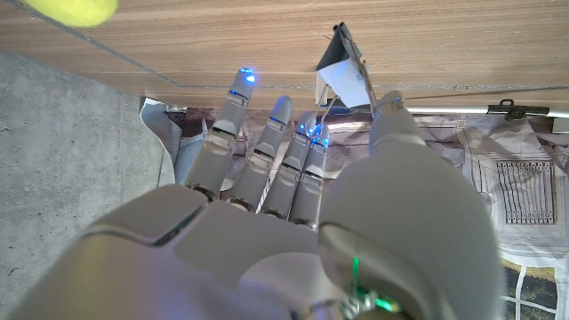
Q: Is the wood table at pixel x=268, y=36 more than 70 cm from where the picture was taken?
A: No.
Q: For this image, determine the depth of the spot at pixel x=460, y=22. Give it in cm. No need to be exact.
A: 23 cm.
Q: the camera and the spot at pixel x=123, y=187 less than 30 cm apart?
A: No.
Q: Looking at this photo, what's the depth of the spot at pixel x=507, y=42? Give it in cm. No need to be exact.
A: 26 cm.
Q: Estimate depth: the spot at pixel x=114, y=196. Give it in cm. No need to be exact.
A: 61 cm.
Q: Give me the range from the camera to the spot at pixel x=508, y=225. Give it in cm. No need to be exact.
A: 61 cm.
